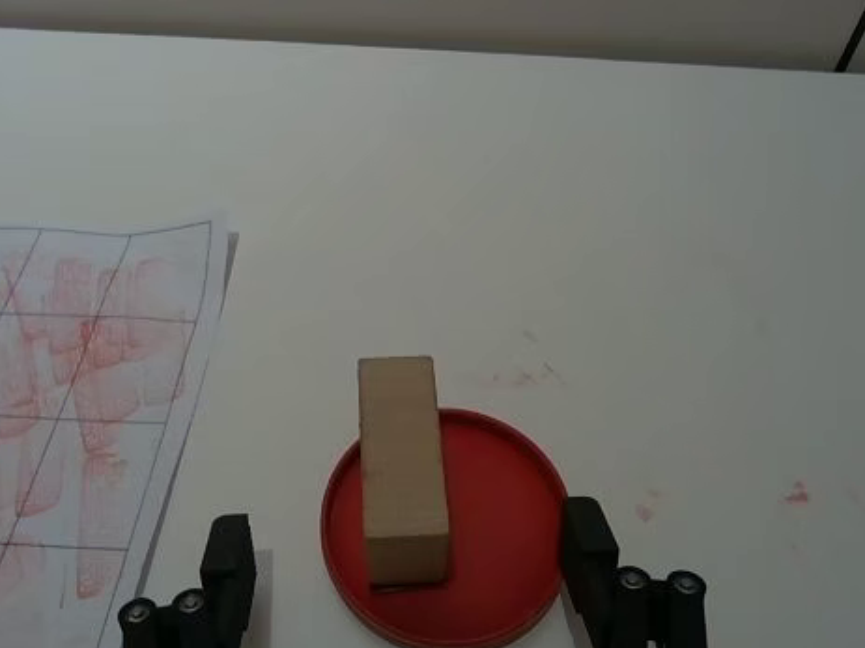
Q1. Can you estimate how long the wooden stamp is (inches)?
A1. 2.2 inches end to end.

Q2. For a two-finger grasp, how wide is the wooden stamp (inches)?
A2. It measures about 0.7 inches.

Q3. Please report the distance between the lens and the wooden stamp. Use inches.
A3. I'd say 6.8 inches.

